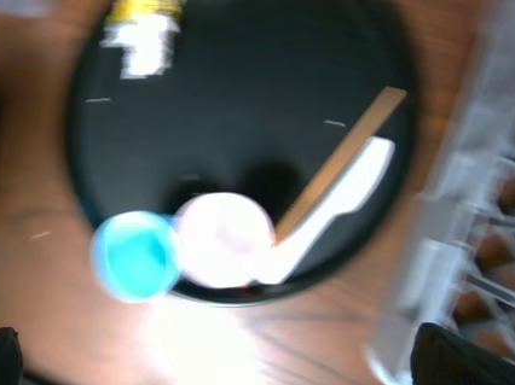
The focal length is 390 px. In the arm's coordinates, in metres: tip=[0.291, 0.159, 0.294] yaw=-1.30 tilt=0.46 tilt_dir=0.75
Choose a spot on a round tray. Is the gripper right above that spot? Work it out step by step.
Round tray: at (223, 126)
Spot straight below the gripper: (281, 246)
Gap right in the picture ≈ -0.060 m
Gap up in the picture ≈ 0.120 m
Picture right, in the arm's axes = (cos(yaw), sin(yaw)) = (cos(-1.30), sin(-1.30)) = (0.267, -0.964)
Picture up, in the arm's axes = (-sin(yaw), cos(yaw)) = (0.964, 0.267)
Move = gap right × picture right + gap up × picture up = -0.060 × (0.267, -0.964) + 0.120 × (0.964, 0.267) = (0.100, 0.090) m
Goal = tip + move = (0.291, 0.159) + (0.100, 0.090) = (0.391, 0.249) m
Length of the move = √(0.100² + 0.090²) = 0.135 m
Lined up (within 0.02 m)? 0.135 ≥ 0.02, so no
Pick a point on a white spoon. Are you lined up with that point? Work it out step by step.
White spoon: at (357, 182)
Spot straight below the gripper: (281, 246)
Gap right in the picture ≈ 0.069 m
Gap up in the picture ≈ 0.063 m
Picture right, in the arm's axes = (cos(yaw), sin(yaw)) = (cos(-1.30), sin(-1.30)) = (0.267, -0.964)
Picture up, in the arm's axes = (-sin(yaw), cos(yaw)) = (0.964, 0.267)
Move = gap right × picture right + gap up × picture up = 0.069 × (0.267, -0.964) + 0.063 × (0.964, 0.267) = (0.079, -0.050) m
Goal = tip + move = (0.291, 0.159) + (0.079, -0.050) = (0.370, 0.109) m
Length of the move = √(0.079² + (-0.050)²) = 0.093 m
Lined up (within 0.02 m)? 0.093 ≥ 0.02, so no
